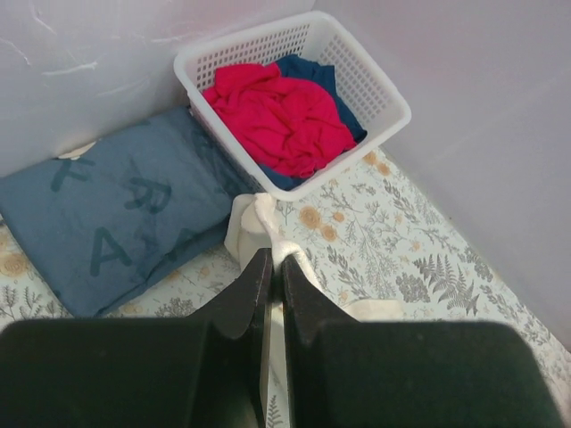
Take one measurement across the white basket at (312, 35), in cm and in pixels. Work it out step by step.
Actual span ≈ 26.5 cm
Edges: (243, 30), (344, 169)
Span in the image = √((344 - 243)² + (169 - 30)²) = 172 px
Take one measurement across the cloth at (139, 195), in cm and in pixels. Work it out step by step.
Actual span ≈ 28.2 cm
Edges: (31, 259), (218, 150)
Span in the image = √((218 - 31)² + (259 - 150)²) = 216 px
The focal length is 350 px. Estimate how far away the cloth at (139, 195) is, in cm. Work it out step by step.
Depth = focal length × actual span / span in the image = 350 × 28.2 / 216 = 45.7 cm
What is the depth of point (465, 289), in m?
0.652
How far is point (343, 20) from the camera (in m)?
0.641
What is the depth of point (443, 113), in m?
0.622
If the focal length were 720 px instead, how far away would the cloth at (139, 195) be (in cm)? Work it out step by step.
Depth = focal length × actual span / span in the image = 720 × 28.2 / 216 = 94.0 cm
